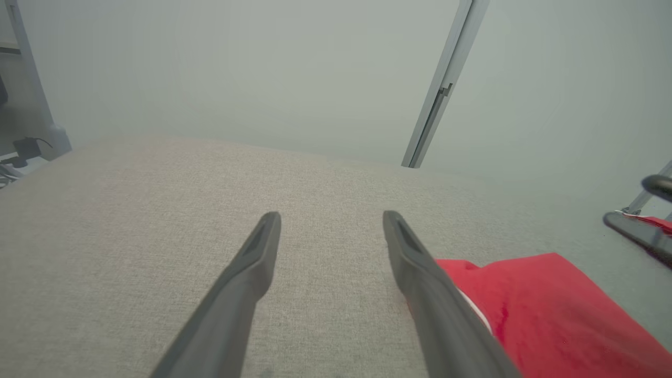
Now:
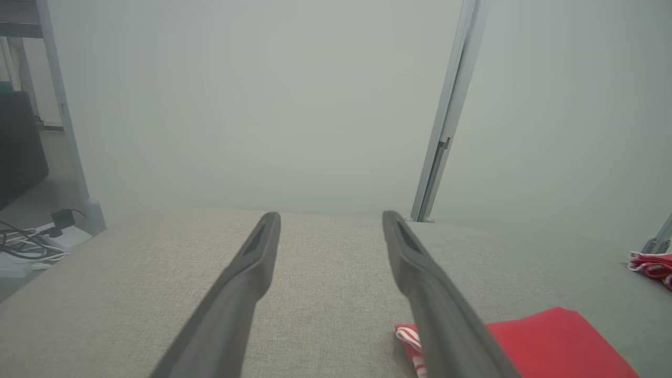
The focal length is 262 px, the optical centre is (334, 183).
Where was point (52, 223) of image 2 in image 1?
[15, 153]
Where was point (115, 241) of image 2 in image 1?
[78, 161]
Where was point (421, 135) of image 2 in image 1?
[421, 79]
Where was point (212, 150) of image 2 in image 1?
[191, 75]
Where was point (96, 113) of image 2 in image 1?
[54, 21]
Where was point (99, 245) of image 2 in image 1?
[60, 164]
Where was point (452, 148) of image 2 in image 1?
[452, 95]
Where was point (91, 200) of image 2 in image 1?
[55, 125]
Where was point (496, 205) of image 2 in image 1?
[485, 161]
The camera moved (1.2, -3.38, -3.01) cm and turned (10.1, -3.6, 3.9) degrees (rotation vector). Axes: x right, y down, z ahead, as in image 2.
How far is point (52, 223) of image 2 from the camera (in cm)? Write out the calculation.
In image 1: (15, 153)
Lens distortion: too large to triangulate
Depth ≈ 99.2 cm
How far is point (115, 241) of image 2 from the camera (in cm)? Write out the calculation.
In image 1: (78, 161)
Lens distortion: too large to triangulate
Depth ≈ 37.6 cm
